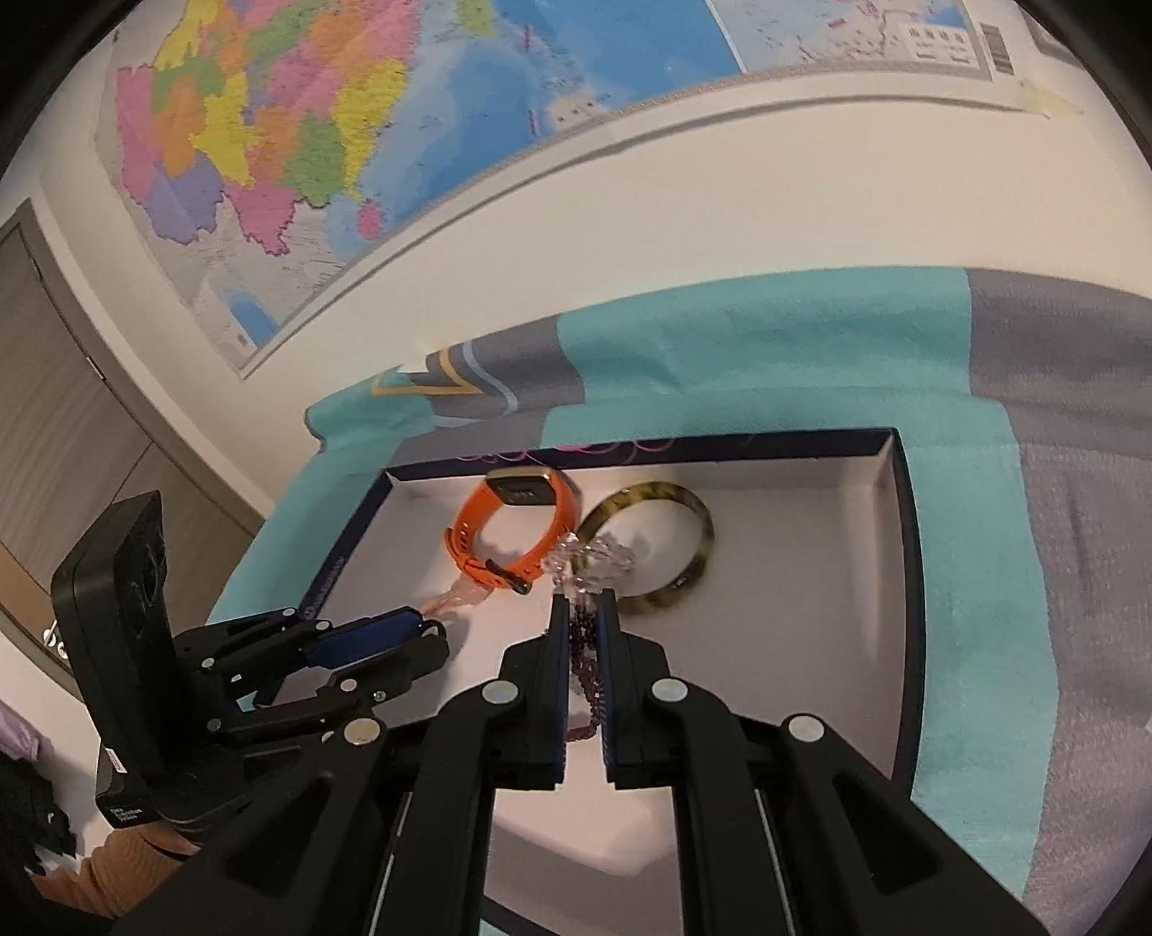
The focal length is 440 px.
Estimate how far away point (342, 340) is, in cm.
39.8
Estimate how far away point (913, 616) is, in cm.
9.6
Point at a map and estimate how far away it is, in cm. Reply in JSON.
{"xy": [266, 199], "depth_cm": 26.1}
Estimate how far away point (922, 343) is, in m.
0.17
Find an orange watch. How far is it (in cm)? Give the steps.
Pixel: (533, 485)
Endpoints: (473, 580), (552, 469)
Span in the image = √((552 - 473)² + (580 - 469)²) = 136 px
Real span ≈ 6.5 cm
Depth = focal length · real span / span in the image = 440 · 6.5 / 136 = 21.0 cm
